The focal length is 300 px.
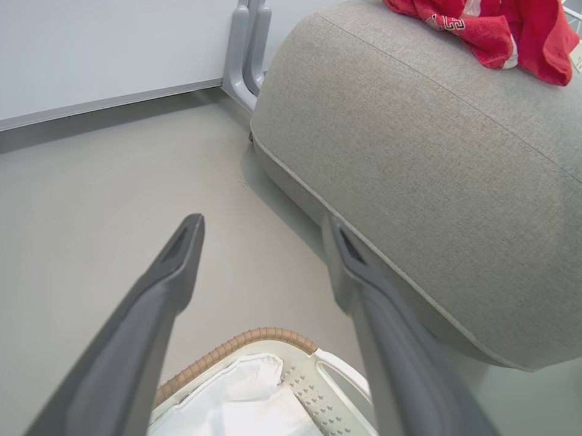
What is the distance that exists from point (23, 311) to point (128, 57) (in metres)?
0.492

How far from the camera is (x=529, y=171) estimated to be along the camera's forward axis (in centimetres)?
33.4

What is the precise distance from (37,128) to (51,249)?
1.065 feet

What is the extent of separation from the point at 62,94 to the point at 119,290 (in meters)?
0.392

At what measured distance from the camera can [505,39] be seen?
1.198ft

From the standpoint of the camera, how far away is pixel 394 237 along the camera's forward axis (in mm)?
437

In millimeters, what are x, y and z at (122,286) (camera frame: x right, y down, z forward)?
(-257, 106, 421)

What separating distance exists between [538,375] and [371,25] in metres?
0.671

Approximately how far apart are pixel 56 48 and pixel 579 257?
0.772 m

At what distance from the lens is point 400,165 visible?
39.6cm

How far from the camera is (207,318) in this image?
17.13 inches

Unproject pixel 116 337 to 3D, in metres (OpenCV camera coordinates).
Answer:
(-0.041, 0.028, 0.063)

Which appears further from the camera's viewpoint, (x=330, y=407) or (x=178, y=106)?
(x=178, y=106)

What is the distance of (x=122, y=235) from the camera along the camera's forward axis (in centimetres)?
47.4

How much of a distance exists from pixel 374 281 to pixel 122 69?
668 millimetres

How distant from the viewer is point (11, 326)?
0.334 m

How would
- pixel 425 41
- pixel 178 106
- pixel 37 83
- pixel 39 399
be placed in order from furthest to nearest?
pixel 178 106 > pixel 37 83 > pixel 425 41 > pixel 39 399

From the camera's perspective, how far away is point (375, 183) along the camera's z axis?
1.398ft

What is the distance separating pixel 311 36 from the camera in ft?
1.431

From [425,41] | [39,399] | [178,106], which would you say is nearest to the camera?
[39,399]

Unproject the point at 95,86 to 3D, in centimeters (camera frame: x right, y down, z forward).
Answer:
(-38.2, -26.0, 54.0)

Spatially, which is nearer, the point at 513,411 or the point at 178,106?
the point at 513,411
